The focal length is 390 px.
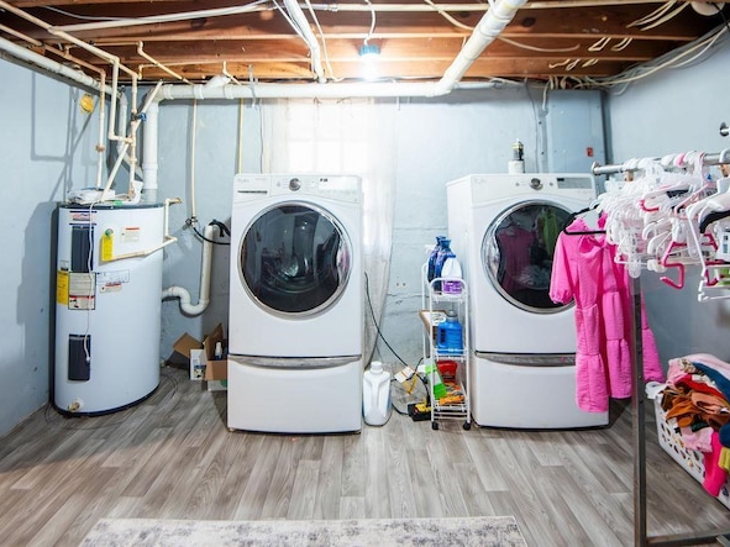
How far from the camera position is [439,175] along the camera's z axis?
3.02m

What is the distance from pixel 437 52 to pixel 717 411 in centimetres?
236

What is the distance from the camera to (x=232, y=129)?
3.01 metres

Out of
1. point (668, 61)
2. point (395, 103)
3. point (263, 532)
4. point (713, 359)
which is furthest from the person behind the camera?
point (395, 103)

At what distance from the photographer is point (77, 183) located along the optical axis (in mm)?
2621

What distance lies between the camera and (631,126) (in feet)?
9.00

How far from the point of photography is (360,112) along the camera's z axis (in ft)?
9.73

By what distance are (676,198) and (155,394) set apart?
117 inches

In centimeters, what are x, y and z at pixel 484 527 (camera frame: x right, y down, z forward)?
(46, 98, 151)

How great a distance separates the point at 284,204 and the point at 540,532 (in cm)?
189

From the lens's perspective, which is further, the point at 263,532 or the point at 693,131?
the point at 693,131

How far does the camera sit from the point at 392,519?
1.56 m

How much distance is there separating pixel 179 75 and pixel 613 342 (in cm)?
311

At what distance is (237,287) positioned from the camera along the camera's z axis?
2139 mm

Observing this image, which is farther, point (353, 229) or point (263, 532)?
point (353, 229)

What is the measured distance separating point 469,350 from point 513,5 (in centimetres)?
169

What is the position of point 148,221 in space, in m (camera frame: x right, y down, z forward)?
(-1.35, -0.32, 2.42)

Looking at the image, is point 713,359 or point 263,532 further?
point 713,359

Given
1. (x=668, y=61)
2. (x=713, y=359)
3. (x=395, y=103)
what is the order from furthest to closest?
(x=395, y=103)
(x=668, y=61)
(x=713, y=359)

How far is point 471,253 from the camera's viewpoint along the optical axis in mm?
2230

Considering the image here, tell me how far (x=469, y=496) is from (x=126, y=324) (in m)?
2.11

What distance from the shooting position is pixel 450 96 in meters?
3.01

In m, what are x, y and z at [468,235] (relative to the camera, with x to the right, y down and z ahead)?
(0.60, -0.22, 2.27)
